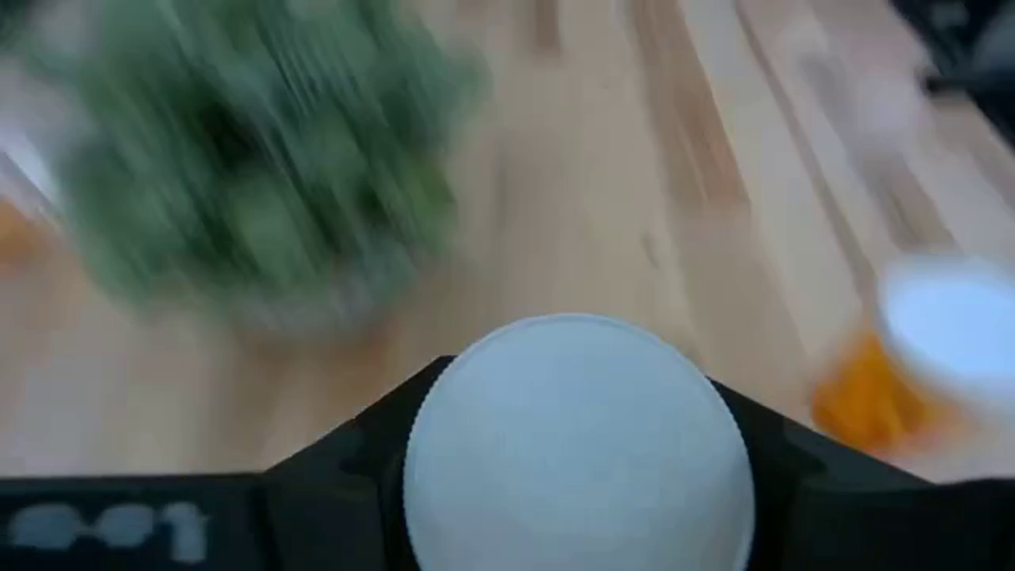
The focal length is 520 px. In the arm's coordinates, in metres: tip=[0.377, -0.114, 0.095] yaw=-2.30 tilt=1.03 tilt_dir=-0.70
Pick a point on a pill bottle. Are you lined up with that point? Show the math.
Pill bottle: pixel (579, 443)
Spot straight below the gripper: (554, 515)
Gap right in the picture: about 0.001 m
Gap up in the picture: about -0.026 m (measured parallel to the ground, though from here the point appears above the landing spot)
Picture right, in the arm's axes = (cos(yaw), sin(yaw)) = (cos(-2.30), sin(-2.30)) = (-0.666, -0.746)
Picture up, in the arm's axes = (-sin(yaw), cos(yaw)) = (0.746, -0.666)
Move = gap right * picture right + gap up * picture up = 0.001 * (-0.666, -0.746) + (-0.026) * (0.746, -0.666) = (-0.020, 0.017) m
Target = tip + move = (0.377, -0.114) + (-0.020, 0.017) = (0.357, -0.097) m
Length of the move = sqrt((-0.020)^2 + 0.017^2) = 0.026 m
Lined up (within 0.02 m)? 0.026 >= 0.02, so no
